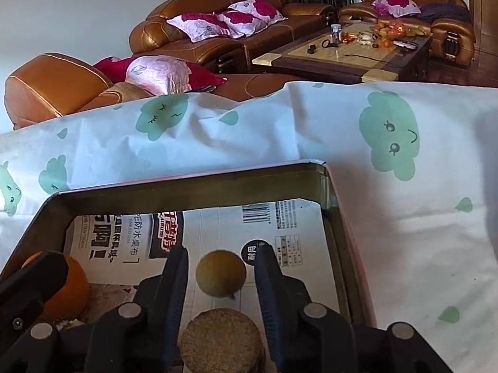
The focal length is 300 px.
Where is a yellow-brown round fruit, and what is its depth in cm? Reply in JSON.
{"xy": [221, 273], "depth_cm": 14.5}
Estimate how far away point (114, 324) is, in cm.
7.0
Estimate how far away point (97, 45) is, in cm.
222.5
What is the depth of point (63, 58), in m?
1.15
